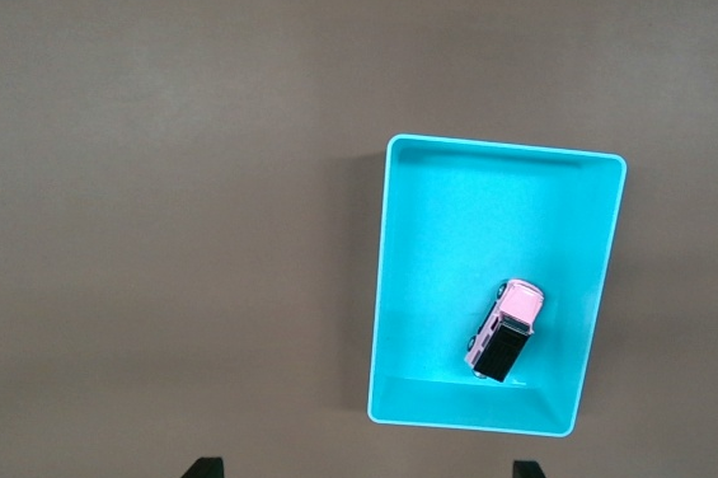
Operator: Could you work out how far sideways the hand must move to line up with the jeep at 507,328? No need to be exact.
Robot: right 0.14 meters
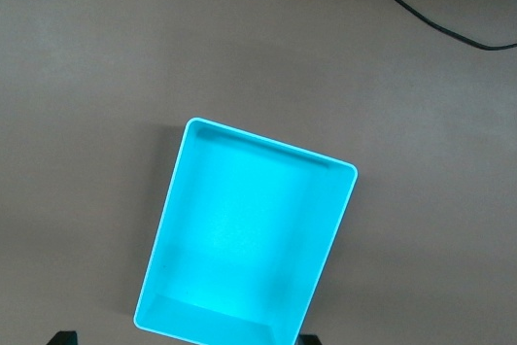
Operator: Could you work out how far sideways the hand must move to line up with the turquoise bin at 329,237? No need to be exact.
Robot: right 0.17 meters
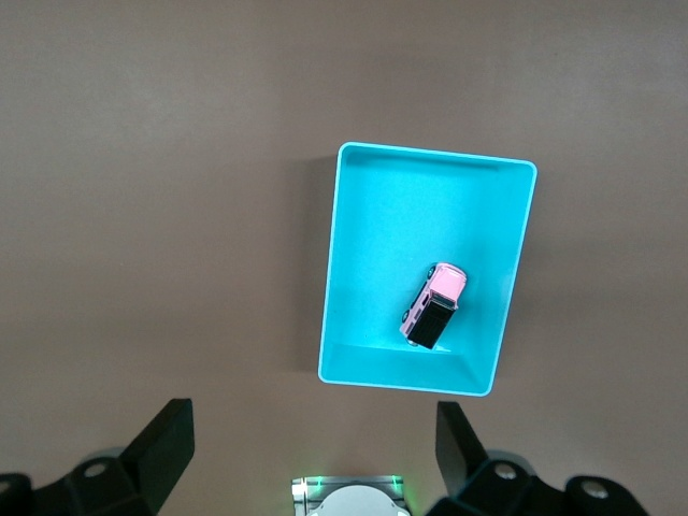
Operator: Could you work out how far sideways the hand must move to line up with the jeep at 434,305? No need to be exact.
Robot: right 0.14 meters
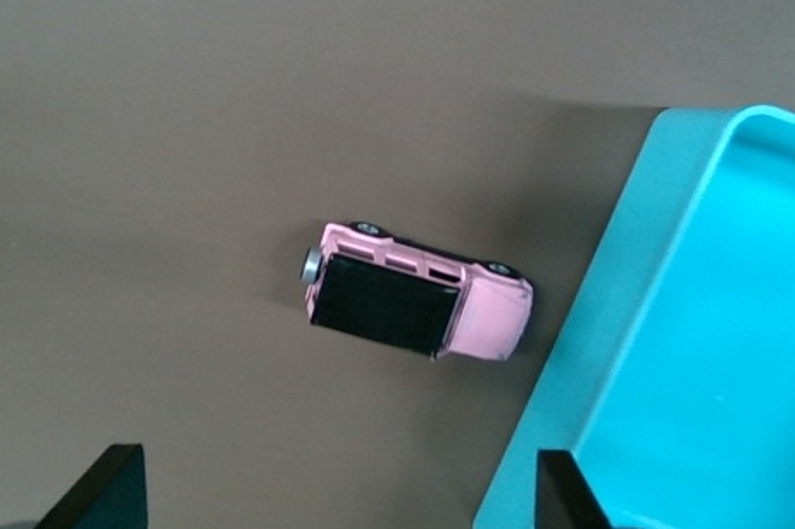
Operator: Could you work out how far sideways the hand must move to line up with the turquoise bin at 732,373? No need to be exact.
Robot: right 0.22 meters
